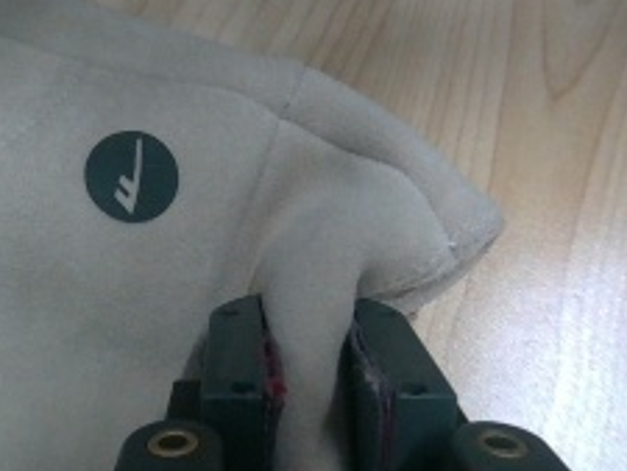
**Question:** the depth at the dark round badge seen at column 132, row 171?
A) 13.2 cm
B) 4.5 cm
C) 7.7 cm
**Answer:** A

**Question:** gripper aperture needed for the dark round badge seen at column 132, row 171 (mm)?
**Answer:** 20 mm.

